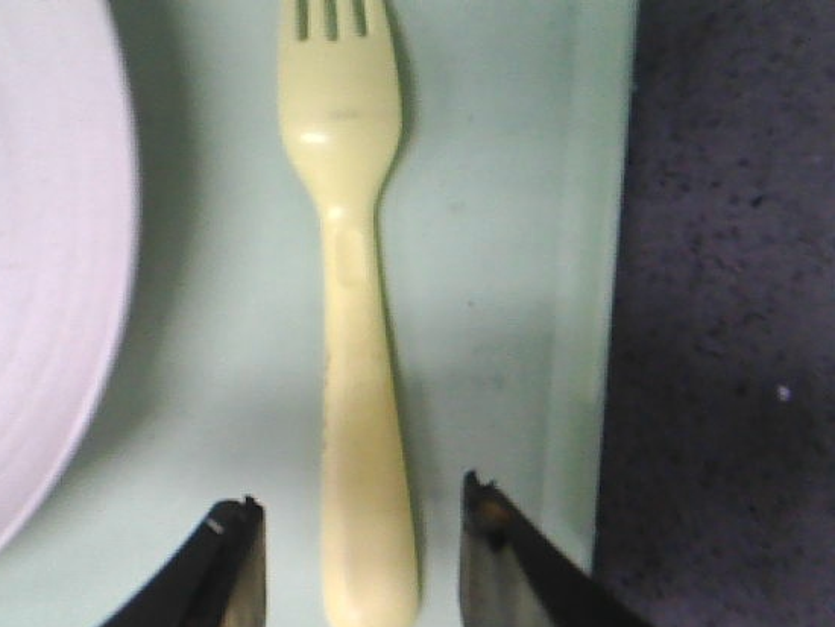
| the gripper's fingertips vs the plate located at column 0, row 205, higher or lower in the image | lower |
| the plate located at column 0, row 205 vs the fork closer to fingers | the fork |
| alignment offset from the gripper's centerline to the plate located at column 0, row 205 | left: 3.3 inches, then up: 1.6 inches |
